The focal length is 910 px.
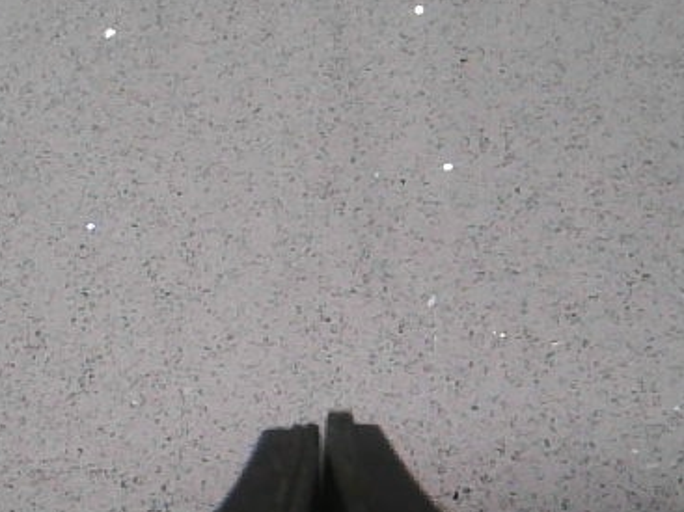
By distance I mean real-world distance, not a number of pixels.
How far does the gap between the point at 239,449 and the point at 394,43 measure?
9.27 inches

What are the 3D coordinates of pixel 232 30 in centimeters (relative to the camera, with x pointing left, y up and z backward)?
(6.4, 13.1, -53.2)

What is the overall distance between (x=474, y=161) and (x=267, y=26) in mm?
157

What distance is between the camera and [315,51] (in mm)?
510

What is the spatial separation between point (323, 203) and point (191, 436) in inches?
5.18

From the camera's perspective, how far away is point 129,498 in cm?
40.2

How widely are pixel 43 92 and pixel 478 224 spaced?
0.908ft

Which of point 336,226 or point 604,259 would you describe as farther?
point 336,226

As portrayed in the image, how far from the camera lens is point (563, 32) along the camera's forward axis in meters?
0.478

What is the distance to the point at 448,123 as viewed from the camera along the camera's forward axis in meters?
0.465

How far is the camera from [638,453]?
365mm

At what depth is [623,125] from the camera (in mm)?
442

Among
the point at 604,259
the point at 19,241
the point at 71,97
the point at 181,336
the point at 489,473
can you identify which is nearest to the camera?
the point at 489,473

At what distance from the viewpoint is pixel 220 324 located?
1.428ft

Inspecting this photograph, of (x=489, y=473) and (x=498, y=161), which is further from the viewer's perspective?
(x=498, y=161)

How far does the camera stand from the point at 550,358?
15.42 inches

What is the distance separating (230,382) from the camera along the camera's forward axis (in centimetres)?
41.9

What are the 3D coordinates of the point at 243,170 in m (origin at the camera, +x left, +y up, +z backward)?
(0.052, 0.045, -0.479)

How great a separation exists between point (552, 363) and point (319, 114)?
0.607 feet

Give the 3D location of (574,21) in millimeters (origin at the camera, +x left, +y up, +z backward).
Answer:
(-120, 121, -480)

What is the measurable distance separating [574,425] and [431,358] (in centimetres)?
6.7

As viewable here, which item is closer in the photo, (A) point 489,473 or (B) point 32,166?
(A) point 489,473

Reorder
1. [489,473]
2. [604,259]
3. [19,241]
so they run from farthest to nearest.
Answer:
[19,241] → [604,259] → [489,473]
